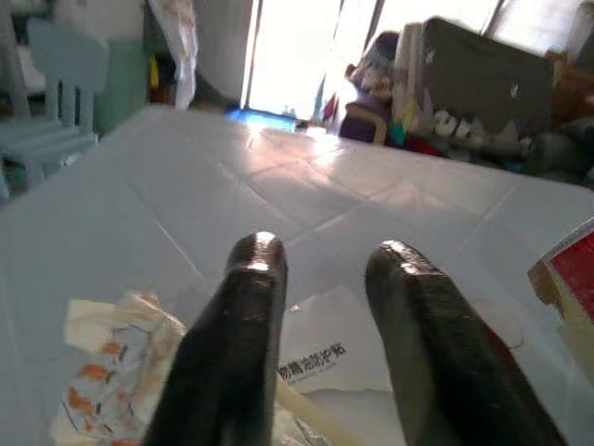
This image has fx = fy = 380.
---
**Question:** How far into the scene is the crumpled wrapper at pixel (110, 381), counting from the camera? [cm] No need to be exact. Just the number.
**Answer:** 16

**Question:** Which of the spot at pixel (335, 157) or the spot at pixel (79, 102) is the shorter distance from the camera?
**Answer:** spot at pixel (335, 157)

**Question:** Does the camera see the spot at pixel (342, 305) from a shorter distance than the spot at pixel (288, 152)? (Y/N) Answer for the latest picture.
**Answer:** Y

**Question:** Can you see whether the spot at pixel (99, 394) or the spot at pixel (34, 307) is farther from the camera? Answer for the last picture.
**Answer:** spot at pixel (34, 307)

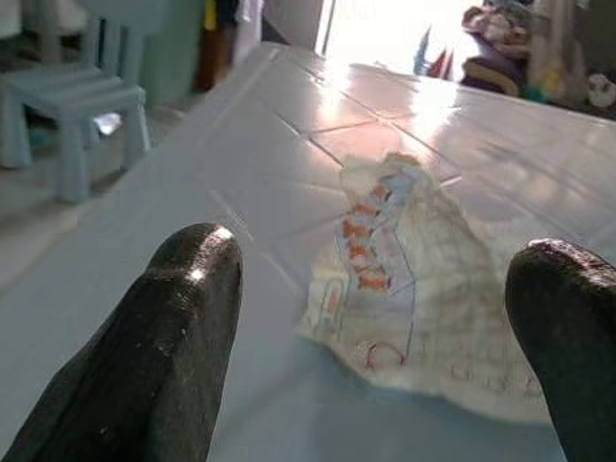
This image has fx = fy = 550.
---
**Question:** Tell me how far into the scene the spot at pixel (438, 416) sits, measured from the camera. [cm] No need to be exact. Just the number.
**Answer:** 21

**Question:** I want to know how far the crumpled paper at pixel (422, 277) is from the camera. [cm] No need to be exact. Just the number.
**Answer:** 25

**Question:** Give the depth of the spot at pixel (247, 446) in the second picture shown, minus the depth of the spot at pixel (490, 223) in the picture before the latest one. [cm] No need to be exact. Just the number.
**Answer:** -26

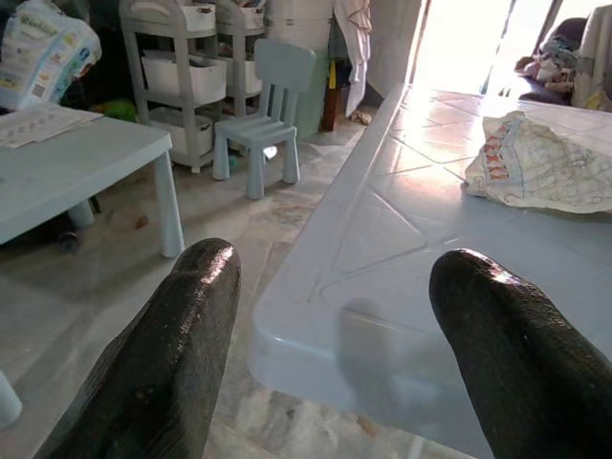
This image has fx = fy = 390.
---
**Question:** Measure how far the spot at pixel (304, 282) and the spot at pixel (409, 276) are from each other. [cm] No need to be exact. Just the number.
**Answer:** 7

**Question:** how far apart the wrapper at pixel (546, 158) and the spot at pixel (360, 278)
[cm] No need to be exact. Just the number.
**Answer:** 23

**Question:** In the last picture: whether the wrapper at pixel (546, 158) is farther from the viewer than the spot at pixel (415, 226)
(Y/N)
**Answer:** Y

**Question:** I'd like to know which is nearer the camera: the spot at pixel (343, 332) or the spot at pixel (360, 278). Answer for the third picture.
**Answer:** spot at pixel (343, 332)

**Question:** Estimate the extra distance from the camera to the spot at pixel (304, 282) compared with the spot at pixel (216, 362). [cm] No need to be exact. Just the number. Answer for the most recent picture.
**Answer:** 15

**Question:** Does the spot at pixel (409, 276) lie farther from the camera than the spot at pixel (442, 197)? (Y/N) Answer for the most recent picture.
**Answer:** N

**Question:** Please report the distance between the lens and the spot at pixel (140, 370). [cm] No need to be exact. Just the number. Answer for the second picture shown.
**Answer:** 6

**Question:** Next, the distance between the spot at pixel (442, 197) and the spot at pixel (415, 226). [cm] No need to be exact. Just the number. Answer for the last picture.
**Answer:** 7

